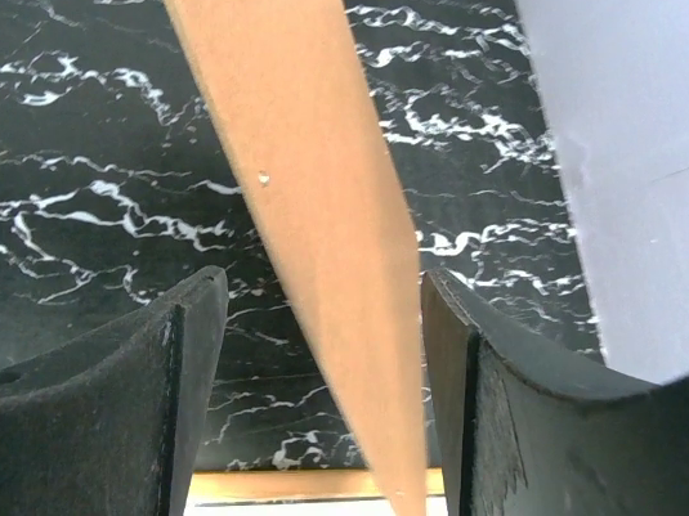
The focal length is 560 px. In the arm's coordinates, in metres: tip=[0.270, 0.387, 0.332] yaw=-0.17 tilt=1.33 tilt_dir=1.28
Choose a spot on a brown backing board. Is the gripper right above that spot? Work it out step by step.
Brown backing board: pixel (263, 30)
Spot straight below the gripper: (147, 400)
Error right in the picture ≈ -0.018 m (as if seen from straight overhead; perspective puts the point's pixel right of the landing spot)
Error up in the picture ≈ 0.085 m
Picture right, in the arm's axes = (cos(yaw), sin(yaw)) = (cos(-0.17), sin(-0.17)) = (0.986, -0.169)
Picture up, in the arm's axes = (-sin(yaw), cos(yaw)) = (0.169, 0.986)
Move = error right × picture right + error up × picture up = -0.018 × (0.986, -0.169) + 0.085 × (0.169, 0.986) = (-0.003, 0.087) m
Goal = tip + move = (0.270, 0.387) + (-0.003, 0.087) = (0.267, 0.474) m
Distance to move = √((-0.003)² + 0.087²) = 0.087 m
Lined up (within 0.02 m)? 0.087 ≥ 0.02, so no
